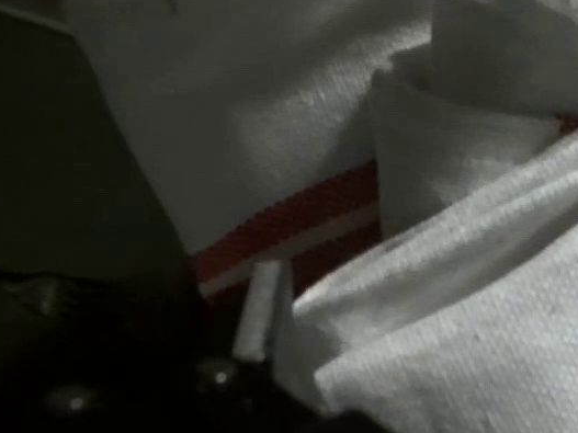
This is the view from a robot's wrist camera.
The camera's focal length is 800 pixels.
[request] Distance of the spot at (550,65) from the lens?
[reply] About 16.8 centimetres
[request] What's the distance from my viewpoint to the spot at (196,212)?
[reply] About 21.1 centimetres
[request] I'd like the distance from the camera to the spot at (520,231).
[reply] About 16.3 centimetres
[request] Of the spot at (474,390) and the spot at (303,71), which is a longer way from the camera?
[reply] The spot at (303,71)
